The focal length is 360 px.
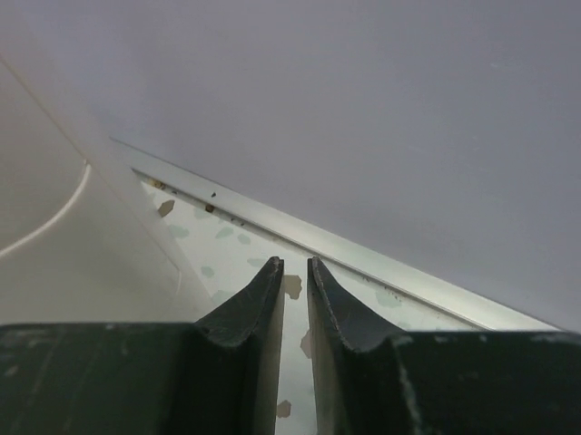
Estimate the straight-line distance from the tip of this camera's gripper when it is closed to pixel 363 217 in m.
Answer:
0.12

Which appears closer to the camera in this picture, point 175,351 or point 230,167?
point 175,351

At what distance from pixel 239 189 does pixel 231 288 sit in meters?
0.10

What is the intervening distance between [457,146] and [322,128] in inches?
3.04

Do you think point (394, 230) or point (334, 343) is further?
point (394, 230)

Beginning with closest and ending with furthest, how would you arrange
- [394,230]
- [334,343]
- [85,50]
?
[334,343], [394,230], [85,50]

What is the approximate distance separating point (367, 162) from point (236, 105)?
9.6 centimetres

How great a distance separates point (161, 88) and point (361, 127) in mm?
163

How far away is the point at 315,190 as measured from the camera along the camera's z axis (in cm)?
26.3

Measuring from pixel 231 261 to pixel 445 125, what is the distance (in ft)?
0.56

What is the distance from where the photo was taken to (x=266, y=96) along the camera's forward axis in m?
0.22

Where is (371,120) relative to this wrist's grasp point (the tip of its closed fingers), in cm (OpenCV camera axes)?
(4.1, -7.3, 4.0)

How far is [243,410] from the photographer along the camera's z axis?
6.1 centimetres

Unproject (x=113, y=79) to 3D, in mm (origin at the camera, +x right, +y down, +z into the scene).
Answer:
(-151, -118, 289)

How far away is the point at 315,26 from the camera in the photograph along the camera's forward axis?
0.539ft

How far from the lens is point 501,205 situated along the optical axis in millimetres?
185

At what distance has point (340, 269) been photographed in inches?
10.25

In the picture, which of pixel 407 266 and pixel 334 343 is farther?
pixel 407 266

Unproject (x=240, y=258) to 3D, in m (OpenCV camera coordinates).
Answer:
(-0.043, 0.026, 0.264)

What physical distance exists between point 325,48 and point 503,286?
183mm

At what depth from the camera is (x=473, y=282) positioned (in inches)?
9.51

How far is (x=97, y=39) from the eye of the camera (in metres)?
0.26

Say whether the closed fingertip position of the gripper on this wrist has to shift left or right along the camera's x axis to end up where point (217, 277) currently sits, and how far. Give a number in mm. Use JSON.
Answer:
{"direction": "left", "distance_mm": 56}

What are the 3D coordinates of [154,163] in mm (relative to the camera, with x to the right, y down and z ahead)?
(-141, -59, 350)

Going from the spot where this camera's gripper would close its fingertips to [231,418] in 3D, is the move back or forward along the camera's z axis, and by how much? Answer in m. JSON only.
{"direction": "back", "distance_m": 0.094}

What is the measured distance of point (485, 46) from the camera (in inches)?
5.20

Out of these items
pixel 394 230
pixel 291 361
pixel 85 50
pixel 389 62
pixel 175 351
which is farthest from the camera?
pixel 85 50
